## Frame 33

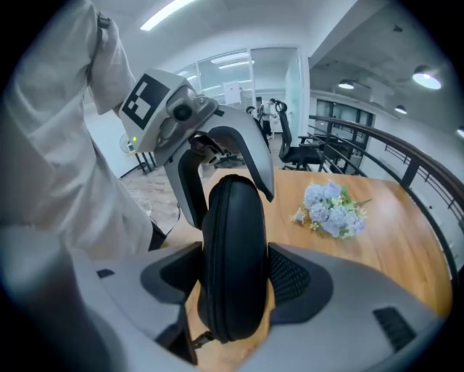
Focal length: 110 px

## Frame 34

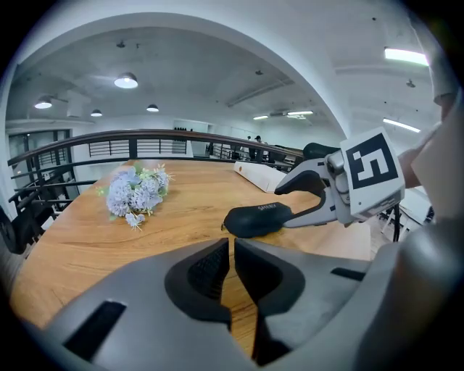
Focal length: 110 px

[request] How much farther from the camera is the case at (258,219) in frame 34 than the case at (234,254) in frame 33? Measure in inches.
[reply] 4.1
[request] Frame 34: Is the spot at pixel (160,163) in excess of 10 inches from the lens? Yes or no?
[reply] Yes
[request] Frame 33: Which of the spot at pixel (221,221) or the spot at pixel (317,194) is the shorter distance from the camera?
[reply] spot at pixel (221,221)
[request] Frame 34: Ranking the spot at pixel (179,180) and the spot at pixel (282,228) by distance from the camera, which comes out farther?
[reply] spot at pixel (179,180)
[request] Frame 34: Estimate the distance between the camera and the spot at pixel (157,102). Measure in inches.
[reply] 139.1
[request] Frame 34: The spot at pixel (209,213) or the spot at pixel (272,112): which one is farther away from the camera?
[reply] spot at pixel (272,112)
